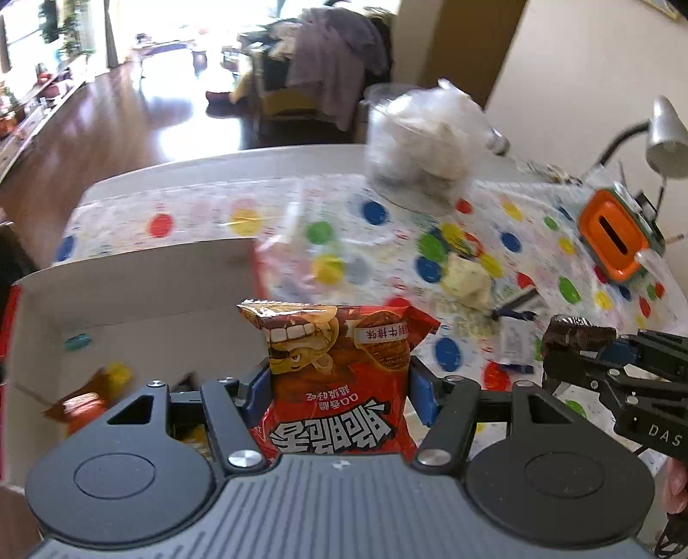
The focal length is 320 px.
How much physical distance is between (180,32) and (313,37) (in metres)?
2.06

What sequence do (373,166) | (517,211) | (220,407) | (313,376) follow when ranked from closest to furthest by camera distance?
(220,407)
(313,376)
(373,166)
(517,211)

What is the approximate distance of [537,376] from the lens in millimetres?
363

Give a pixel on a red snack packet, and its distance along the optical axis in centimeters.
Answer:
(340, 374), 12.7 centimeters

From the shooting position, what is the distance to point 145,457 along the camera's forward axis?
5.3cm

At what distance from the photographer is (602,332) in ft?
0.49

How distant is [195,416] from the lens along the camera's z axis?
84mm

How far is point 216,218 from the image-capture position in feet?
1.41

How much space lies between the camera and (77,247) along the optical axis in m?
0.36

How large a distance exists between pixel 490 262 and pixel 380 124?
0.27 meters

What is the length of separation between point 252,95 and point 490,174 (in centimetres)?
164.4

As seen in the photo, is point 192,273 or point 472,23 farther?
point 472,23

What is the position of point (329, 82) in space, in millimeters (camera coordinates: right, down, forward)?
(-66, -1136, 1544)

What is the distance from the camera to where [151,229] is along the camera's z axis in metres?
0.40

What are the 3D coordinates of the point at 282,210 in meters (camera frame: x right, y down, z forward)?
(-0.085, -0.110, 0.458)

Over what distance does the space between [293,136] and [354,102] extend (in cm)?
43.6

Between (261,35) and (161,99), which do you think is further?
(161,99)

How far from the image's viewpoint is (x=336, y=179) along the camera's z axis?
521mm
